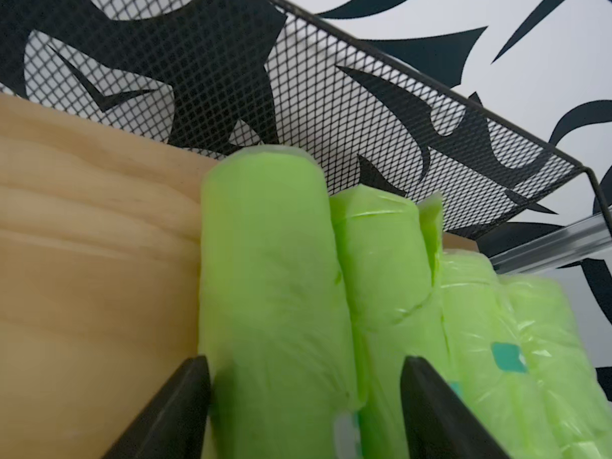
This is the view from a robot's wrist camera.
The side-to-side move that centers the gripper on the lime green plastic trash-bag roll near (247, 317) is 1.8cm to the left.
